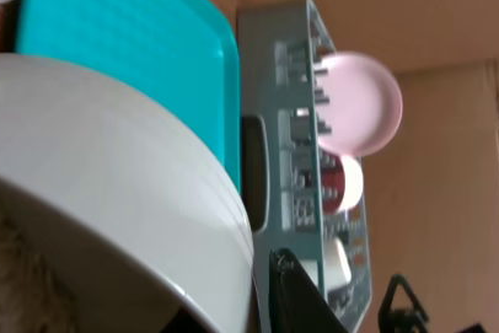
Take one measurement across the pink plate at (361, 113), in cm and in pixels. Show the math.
Actual span ≈ 18.1 cm
Opposite edges: (358, 54), (358, 155)
Span in pixels = 155 - 54 = 101 px
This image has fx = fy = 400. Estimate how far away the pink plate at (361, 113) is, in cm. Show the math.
Distance from the camera = focal length * actual span / span in pixels = 400 * 18.1 / 101 = 71.7 cm
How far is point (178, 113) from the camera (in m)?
0.390
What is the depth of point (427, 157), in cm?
112.0
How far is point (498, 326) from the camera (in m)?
0.958
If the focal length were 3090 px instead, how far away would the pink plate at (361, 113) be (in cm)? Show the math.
Distance from the camera = focal length * actual span / span in pixels = 3090 * 18.1 / 101 = 553.8 cm
